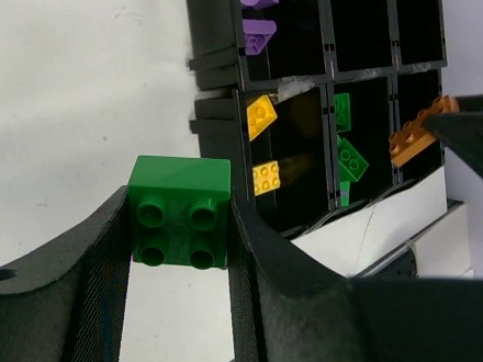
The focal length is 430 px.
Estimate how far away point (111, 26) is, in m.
0.38
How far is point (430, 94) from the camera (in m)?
0.57
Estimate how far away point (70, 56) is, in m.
0.36
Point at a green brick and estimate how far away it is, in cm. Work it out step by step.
Pixel: (180, 206)
Opposite edges: (175, 264), (180, 157)
Apparent size = sqrt((180 - 175)^2 + (264 - 157)^2) = 107 px
Actual size: about 3.4 cm
Distance from the camera = focal length * actual size / apparent size = 430 * 3.4 / 107 = 13.7 cm
